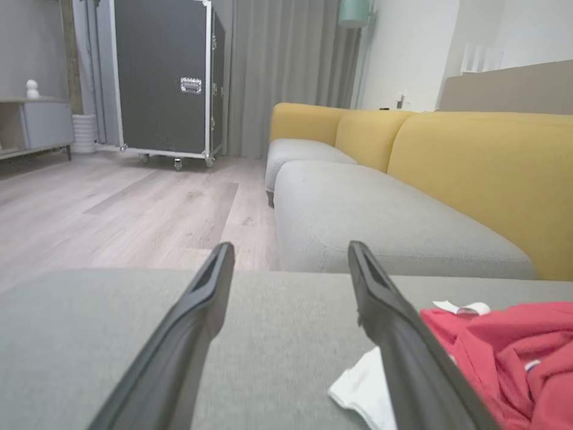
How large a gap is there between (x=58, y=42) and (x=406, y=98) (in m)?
3.041

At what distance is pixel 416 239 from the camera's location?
2.138 ft

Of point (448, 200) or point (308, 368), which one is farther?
point (448, 200)

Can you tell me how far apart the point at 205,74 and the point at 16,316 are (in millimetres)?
2324

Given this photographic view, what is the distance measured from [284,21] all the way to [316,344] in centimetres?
362.0

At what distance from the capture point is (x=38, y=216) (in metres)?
1.366

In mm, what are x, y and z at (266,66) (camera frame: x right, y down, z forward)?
(-219, -1631, 3273)

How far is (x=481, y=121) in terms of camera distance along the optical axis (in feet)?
3.290

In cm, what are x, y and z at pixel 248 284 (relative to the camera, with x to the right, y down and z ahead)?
(-5.1, 9.2, 38.2)

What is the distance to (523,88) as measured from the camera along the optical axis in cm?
117.6

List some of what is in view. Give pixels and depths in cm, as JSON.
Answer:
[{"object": "black wheeled case", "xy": [163, 77], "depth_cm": 224.1}, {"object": "garment", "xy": [533, 352], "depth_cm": 21.9}, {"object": "yellow backrest", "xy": [533, 178], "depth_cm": 75.1}]

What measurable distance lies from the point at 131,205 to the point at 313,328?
63.82 inches

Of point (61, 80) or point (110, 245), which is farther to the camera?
point (61, 80)

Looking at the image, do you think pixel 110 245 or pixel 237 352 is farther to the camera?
pixel 110 245

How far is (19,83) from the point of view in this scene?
2.220 metres

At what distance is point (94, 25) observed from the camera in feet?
9.793

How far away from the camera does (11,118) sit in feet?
6.175

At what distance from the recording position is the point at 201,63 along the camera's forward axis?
2.239 metres
